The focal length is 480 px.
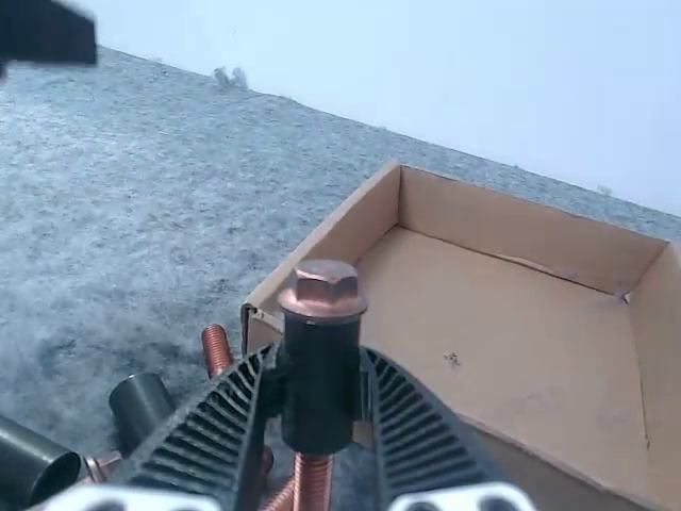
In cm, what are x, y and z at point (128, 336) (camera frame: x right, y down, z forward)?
(-10.0, 4.1, 23.3)

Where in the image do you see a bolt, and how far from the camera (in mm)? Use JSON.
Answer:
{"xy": [322, 290], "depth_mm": 112}

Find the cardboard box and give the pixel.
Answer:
(343,237)

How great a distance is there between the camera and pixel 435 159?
44.0 cm

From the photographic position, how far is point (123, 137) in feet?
1.330

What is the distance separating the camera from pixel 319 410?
120mm

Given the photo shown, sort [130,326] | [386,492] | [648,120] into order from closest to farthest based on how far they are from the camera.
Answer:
1. [386,492]
2. [130,326]
3. [648,120]

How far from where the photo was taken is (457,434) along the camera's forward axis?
0.298 ft

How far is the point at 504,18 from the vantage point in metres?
0.409

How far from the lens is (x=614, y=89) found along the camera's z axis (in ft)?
1.313

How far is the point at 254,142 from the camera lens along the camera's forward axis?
0.423m

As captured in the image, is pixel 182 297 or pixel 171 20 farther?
pixel 171 20

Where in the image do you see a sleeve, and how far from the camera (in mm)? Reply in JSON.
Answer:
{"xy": [318, 415], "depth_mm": 121}

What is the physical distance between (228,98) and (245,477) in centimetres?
47.2

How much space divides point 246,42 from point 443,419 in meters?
0.518

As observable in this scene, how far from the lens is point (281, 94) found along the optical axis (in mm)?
538

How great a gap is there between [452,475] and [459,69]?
1.404 feet

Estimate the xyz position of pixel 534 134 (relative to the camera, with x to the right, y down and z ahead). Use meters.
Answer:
(0.182, -0.108, 0.445)

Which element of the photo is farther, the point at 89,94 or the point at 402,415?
the point at 89,94

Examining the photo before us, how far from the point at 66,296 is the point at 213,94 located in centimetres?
31.9
